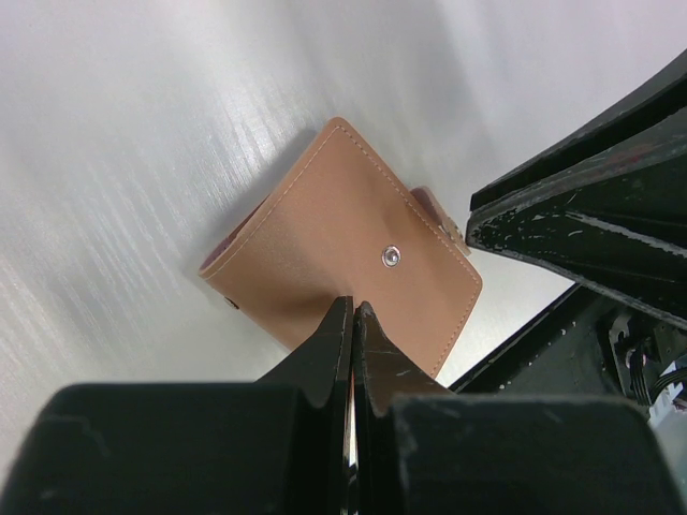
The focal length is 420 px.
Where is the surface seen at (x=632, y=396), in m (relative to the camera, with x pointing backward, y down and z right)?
(-0.278, 0.093, 0.190)

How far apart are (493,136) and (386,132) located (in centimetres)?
6.3

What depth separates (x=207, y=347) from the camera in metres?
0.154

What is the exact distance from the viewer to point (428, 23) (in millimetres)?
183

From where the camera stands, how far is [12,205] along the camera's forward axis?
123mm

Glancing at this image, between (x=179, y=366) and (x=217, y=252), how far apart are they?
0.043 meters

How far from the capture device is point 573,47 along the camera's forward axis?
0.750ft

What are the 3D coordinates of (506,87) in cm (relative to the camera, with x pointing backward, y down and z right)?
(-20.9, -8.6, 7.9)

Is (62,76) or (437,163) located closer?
(62,76)

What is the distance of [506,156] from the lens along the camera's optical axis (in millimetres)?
214

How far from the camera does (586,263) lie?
140 mm

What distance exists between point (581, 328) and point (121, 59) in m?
0.271

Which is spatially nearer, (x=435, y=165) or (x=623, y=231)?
(x=623, y=231)

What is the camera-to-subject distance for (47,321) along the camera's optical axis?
0.130 metres

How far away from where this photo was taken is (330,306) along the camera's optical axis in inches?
5.78

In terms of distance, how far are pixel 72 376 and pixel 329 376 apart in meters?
0.102

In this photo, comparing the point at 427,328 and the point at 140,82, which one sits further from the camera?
the point at 427,328

